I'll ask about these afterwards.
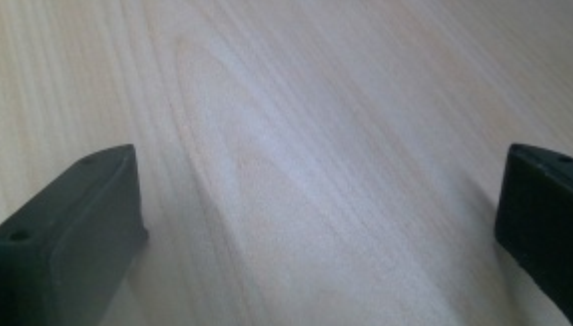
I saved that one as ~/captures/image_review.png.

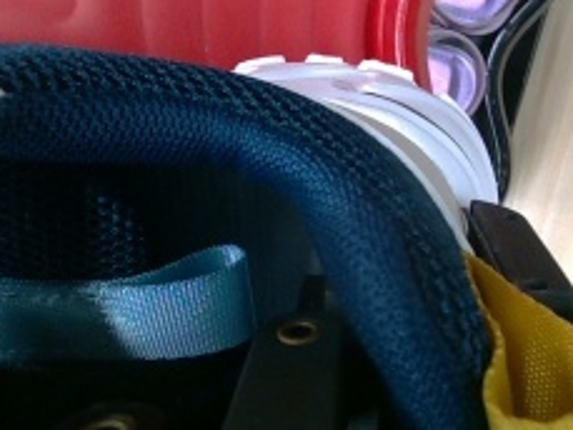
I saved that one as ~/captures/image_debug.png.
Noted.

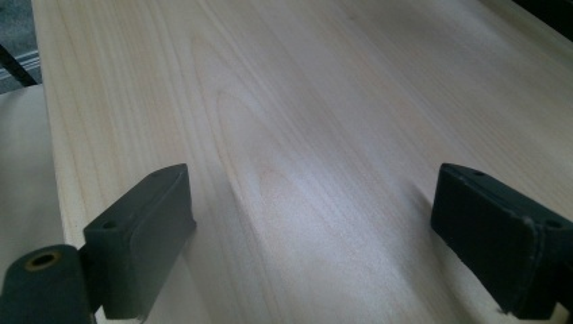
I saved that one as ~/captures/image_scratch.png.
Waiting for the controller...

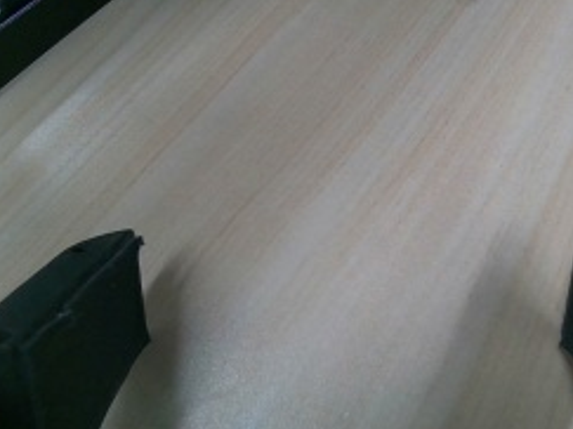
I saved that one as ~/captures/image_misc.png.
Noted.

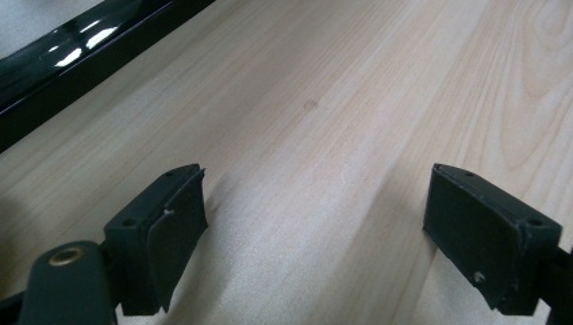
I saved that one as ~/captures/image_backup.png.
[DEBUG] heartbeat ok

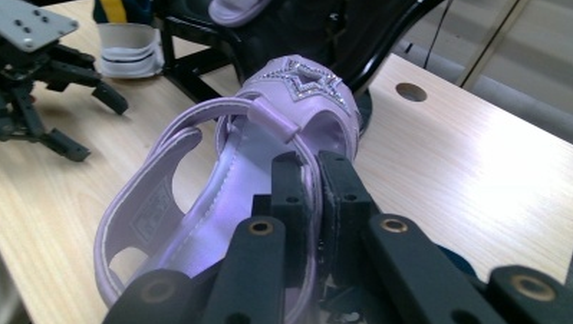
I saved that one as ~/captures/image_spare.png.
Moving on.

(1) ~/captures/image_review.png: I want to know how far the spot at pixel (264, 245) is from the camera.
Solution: ~4.0 inches
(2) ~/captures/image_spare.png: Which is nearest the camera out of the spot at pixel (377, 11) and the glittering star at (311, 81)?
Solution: the glittering star at (311, 81)
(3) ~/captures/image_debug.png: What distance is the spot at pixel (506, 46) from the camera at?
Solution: ~13.7 inches
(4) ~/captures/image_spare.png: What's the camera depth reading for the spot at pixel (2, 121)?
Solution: ~10.4 inches
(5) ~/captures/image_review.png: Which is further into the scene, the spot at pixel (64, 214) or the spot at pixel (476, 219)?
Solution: the spot at pixel (476, 219)
